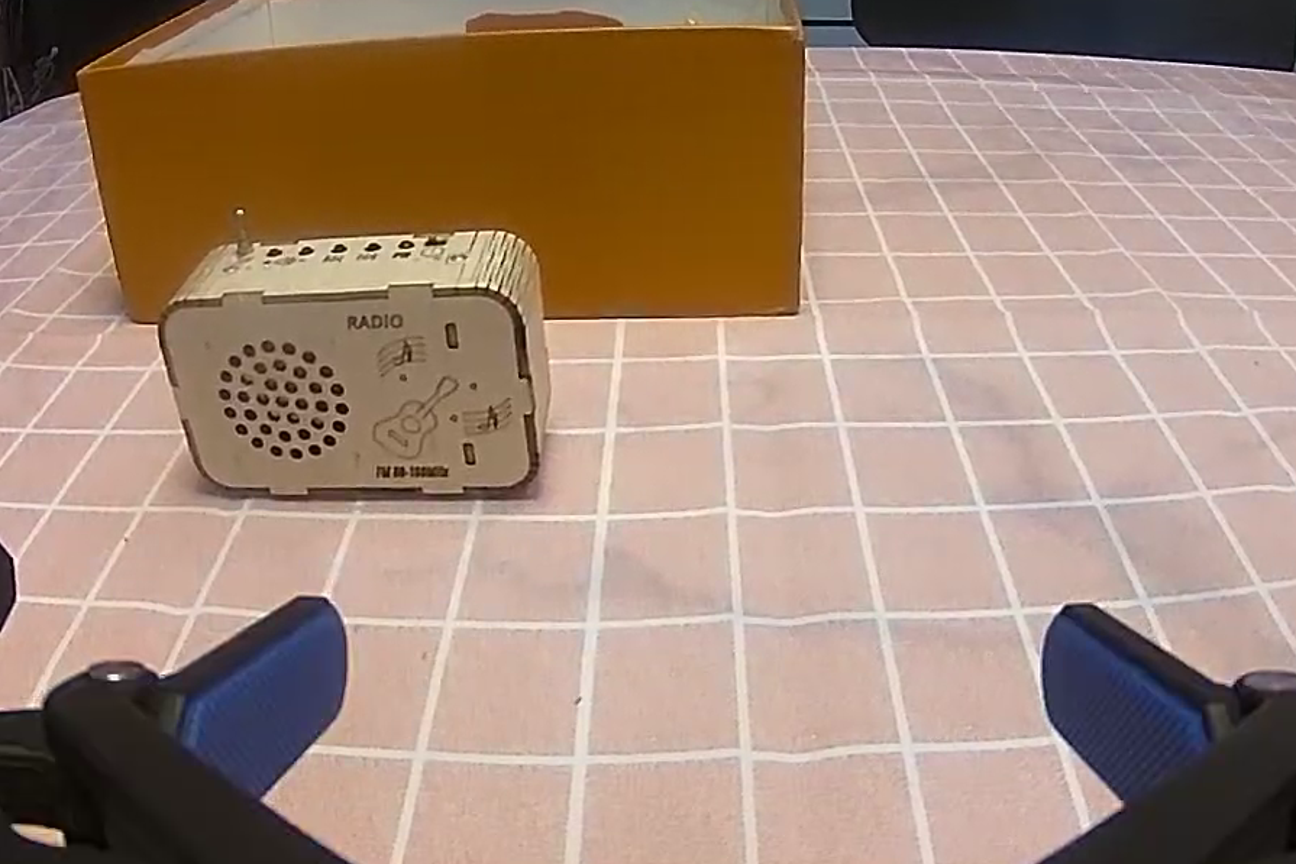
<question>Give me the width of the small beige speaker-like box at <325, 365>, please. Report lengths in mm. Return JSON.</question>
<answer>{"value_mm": 75}</answer>
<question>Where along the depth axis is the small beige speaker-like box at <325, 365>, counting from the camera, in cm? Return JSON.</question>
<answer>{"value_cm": 29.5}</answer>
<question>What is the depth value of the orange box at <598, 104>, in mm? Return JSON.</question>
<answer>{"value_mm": 369}</answer>
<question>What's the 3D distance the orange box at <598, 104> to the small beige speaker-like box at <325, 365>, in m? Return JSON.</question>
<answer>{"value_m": 0.136}</answer>
